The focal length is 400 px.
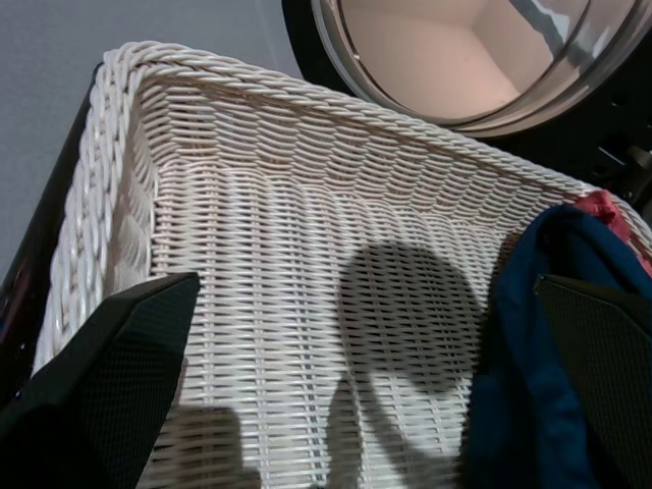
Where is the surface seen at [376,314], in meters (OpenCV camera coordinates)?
(0.033, 0.040, 0.250)

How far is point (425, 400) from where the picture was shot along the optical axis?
0.771 ft

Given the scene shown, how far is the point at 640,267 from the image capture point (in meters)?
0.29

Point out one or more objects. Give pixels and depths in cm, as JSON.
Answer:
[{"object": "washing machine", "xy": [458, 61], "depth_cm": 35.2}]

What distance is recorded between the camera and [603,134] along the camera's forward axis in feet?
1.14

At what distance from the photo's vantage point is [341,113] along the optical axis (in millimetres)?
252

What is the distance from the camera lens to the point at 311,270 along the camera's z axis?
0.25 meters

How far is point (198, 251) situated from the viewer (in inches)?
8.71

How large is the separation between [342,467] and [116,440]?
0.490ft

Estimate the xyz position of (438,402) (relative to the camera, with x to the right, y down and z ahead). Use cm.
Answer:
(6.9, 9.1, 23.8)

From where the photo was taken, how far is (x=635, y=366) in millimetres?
74

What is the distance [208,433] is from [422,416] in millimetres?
120

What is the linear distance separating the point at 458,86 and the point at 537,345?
23.2cm

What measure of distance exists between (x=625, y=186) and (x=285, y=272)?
1.055 feet

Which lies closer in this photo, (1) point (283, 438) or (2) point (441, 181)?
(1) point (283, 438)

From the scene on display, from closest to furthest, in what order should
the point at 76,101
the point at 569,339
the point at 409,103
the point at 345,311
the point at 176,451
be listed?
the point at 569,339 → the point at 176,451 → the point at 345,311 → the point at 409,103 → the point at 76,101

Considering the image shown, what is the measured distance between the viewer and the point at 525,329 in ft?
0.91
